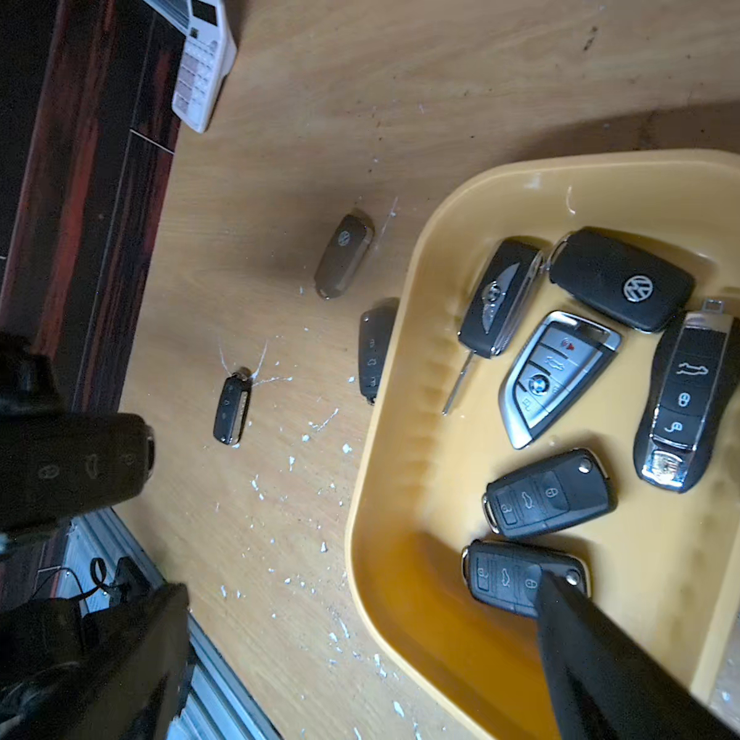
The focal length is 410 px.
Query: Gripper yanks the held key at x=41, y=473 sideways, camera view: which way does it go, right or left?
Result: right
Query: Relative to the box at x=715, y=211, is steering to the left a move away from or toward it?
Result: away from
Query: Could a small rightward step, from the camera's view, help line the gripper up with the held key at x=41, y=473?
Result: no
